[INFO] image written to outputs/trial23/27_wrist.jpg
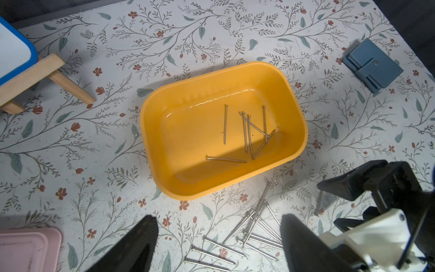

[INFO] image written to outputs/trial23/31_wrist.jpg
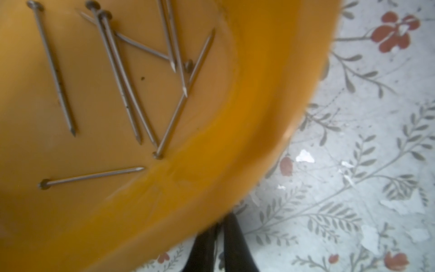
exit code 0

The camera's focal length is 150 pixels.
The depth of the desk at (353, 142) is 7.9 centimetres.
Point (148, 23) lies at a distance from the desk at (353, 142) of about 12.4 centimetres.
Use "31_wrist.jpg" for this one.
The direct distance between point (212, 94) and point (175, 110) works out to 2.3 centimetres.
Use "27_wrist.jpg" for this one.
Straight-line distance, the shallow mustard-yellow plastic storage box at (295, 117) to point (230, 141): 11.7 centimetres.
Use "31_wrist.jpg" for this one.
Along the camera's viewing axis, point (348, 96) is 7.7 centimetres out.
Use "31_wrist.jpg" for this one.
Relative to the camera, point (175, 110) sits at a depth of 8.7 centimetres.
